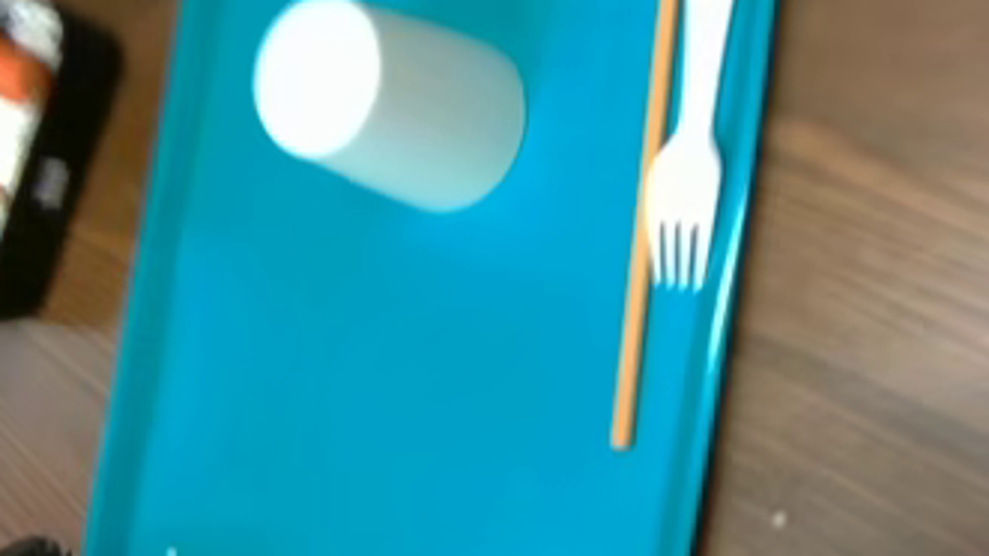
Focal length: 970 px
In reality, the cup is 6.1cm wide.
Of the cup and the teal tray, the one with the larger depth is the teal tray.
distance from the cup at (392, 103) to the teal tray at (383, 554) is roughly 19.0cm
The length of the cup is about 10.2cm.
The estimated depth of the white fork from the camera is 34.8cm.
